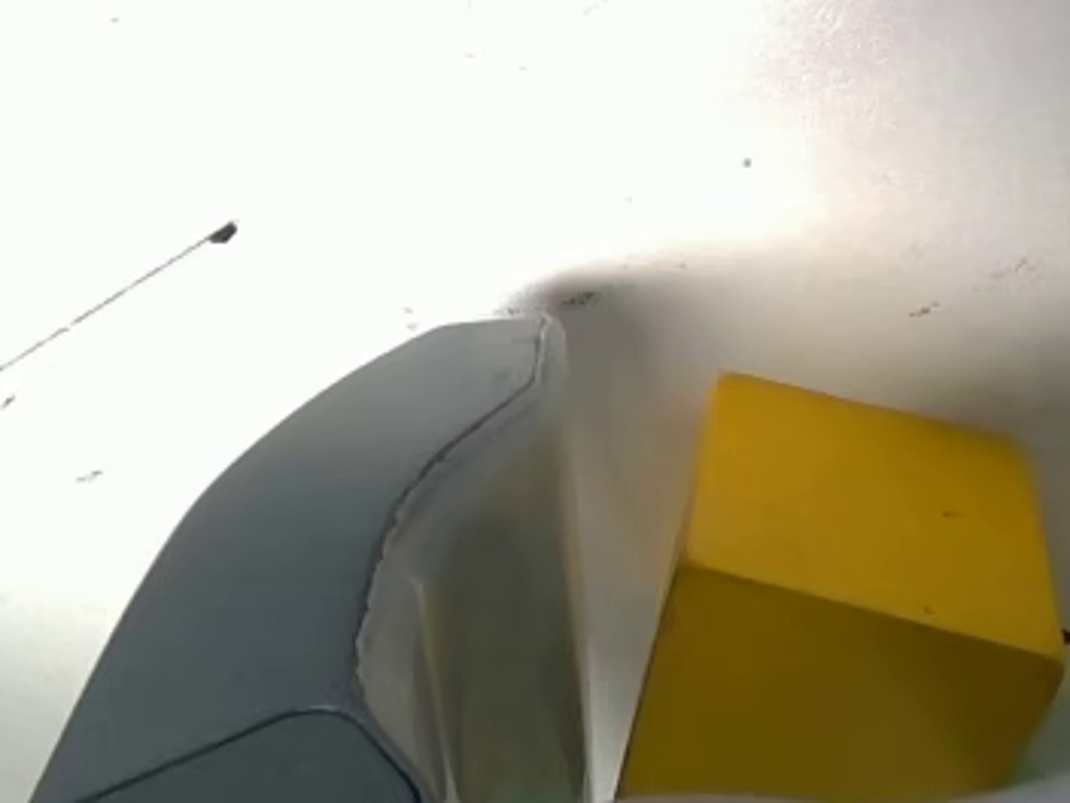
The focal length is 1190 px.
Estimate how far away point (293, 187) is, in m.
0.151
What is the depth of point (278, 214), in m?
0.154
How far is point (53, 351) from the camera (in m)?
0.174
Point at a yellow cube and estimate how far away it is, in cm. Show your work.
Pixel: (858, 652)
Edge pixels: (673, 583), (1058, 672)
Size in the image = √((1058 − 673)² + (672 − 583)²) = 395 px
Physical size ≈ 3.9 cm
Depth = focal length × physical size / size in the image = 1190 × 3.9 / 395 = 11.7 cm
